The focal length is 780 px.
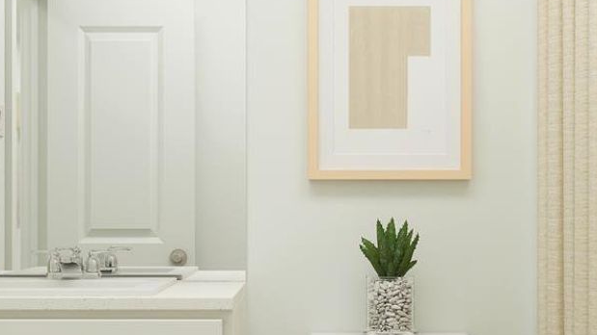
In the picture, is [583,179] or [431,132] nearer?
[583,179]

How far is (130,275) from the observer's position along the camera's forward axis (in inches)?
82.6

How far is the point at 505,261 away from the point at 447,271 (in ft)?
0.53

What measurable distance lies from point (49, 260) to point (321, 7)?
0.99m

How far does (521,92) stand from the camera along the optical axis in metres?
2.12

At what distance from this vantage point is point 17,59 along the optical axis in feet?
7.04

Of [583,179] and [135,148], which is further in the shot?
[135,148]

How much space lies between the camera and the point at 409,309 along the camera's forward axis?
6.36 ft

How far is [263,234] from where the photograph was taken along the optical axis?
2.10 meters

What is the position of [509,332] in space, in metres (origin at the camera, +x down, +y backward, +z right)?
(0.44, -2.08, 0.57)

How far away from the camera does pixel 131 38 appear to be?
2.14 metres

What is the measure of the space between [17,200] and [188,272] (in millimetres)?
508

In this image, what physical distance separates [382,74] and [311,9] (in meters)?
0.26

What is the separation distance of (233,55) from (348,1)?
338mm

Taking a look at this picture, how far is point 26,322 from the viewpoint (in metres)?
1.65

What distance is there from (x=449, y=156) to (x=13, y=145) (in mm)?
1179

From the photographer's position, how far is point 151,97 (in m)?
2.14

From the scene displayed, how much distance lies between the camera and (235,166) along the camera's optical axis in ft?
6.96

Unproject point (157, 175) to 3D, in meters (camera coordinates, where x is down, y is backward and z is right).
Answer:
(0.02, -2.12, -0.38)

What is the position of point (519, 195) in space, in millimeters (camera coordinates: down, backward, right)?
(77, -2095, 592)
